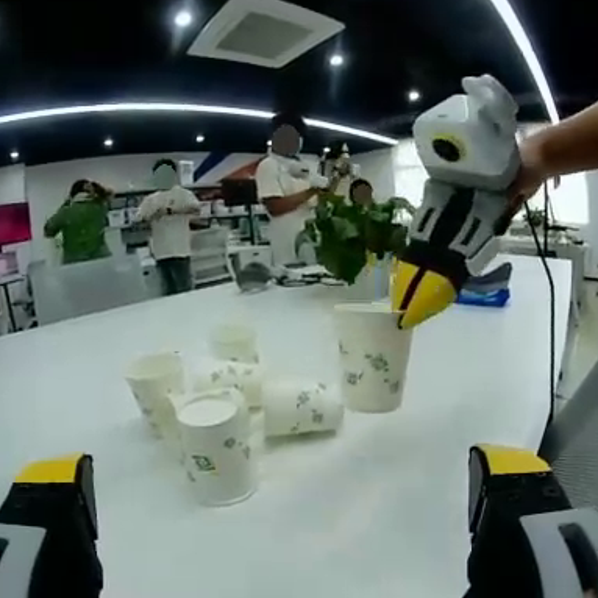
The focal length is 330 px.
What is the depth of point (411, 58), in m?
2.913
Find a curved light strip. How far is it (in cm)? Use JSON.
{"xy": [92, 106], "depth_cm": 294.6}
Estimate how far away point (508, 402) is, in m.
0.335
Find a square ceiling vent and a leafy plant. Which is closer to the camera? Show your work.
Square ceiling vent: at (256, 28), depth ~ 191.1 cm
Leafy plant: at (345, 231), depth ~ 83.4 cm
Comparison: 83.4 < 191.1
Closer: leafy plant
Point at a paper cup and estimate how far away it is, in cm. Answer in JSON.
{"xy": [373, 347], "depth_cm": 24.5}
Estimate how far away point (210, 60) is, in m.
2.804
